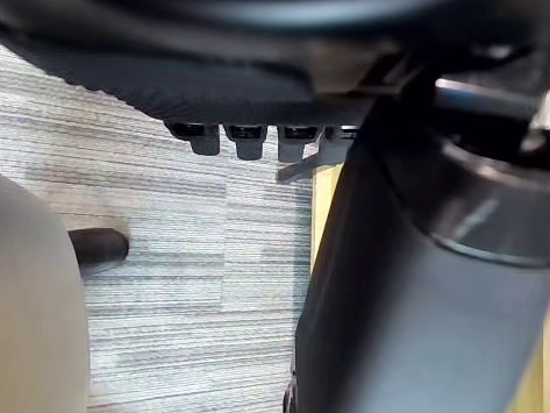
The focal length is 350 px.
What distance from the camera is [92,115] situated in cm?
52.4

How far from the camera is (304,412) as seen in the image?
61mm

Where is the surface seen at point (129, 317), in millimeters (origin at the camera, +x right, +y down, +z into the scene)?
(-222, 169, 536)

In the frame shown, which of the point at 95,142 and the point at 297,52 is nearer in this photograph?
the point at 297,52

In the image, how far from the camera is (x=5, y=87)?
480 mm

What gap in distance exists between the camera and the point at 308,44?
46 millimetres

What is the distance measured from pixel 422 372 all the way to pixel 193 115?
0.06 meters

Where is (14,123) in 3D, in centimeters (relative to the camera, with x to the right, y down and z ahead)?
(-36.5, -11.6, 48.4)

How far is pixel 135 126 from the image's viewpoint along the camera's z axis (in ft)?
1.80

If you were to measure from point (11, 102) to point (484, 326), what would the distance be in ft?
2.01

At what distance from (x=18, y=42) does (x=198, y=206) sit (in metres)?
0.54

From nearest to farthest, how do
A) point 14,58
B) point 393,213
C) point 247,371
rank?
point 393,213 → point 14,58 → point 247,371

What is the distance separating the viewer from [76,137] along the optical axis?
51.4 cm

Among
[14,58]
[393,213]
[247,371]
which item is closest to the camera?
[393,213]

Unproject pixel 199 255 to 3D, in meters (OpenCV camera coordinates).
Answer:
(-0.127, 0.082, 0.582)

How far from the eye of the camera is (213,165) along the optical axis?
0.60m

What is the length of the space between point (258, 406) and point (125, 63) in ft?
2.21

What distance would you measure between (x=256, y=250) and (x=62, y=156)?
338 mm

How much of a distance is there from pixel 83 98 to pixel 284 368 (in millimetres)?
562

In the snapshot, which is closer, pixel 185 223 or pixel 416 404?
pixel 416 404

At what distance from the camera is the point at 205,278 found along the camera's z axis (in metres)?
0.58

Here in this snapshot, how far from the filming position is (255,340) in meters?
0.62
